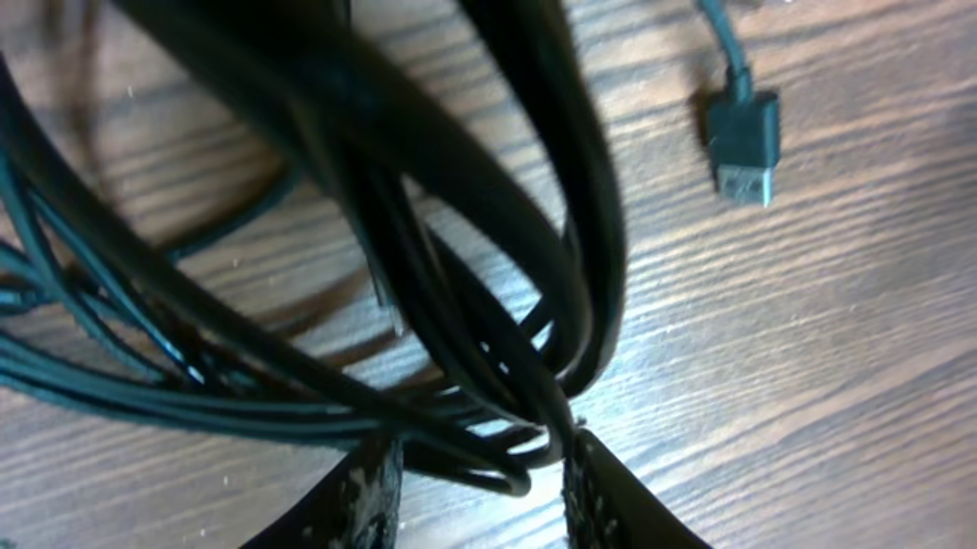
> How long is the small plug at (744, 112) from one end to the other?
3.0 centimetres end to end.
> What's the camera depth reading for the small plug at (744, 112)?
Maybe 11.6 centimetres.
